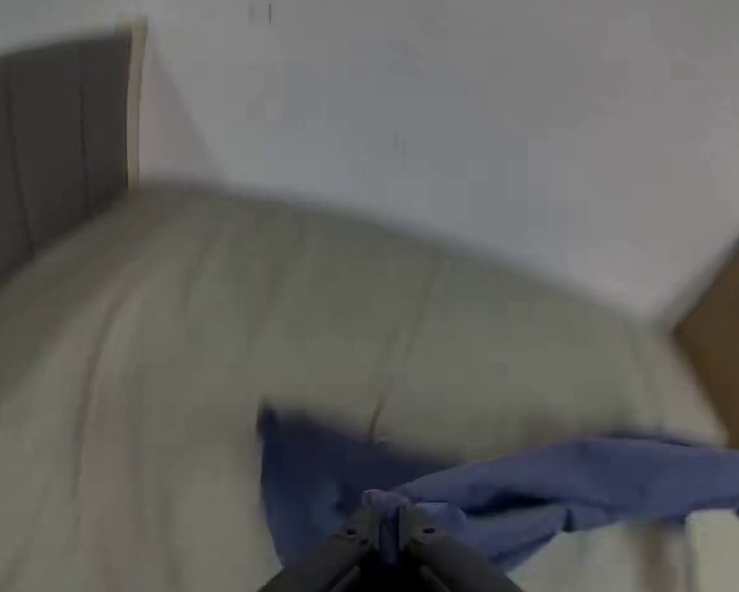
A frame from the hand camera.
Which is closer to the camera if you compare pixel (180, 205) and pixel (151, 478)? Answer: Pixel (151, 478)
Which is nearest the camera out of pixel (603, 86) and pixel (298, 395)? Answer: Pixel (298, 395)
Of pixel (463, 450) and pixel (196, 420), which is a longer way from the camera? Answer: Pixel (463, 450)
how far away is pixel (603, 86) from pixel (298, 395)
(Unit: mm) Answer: 761 mm
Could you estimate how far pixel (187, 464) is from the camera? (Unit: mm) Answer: 247 mm
